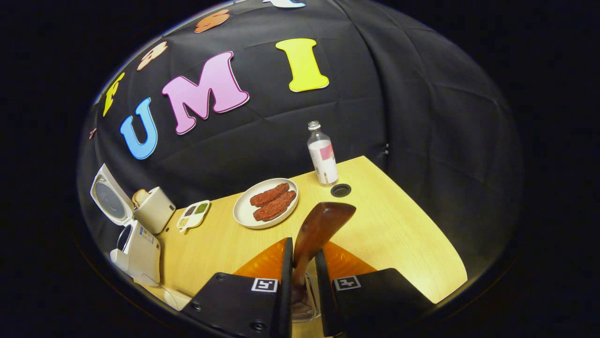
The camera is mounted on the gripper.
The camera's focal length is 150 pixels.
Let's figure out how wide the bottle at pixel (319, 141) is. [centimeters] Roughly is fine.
About 6 cm
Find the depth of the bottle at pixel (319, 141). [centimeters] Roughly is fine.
About 37 cm
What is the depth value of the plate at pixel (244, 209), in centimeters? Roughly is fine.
About 43 cm
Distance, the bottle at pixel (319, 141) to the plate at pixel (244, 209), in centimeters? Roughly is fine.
About 32 cm
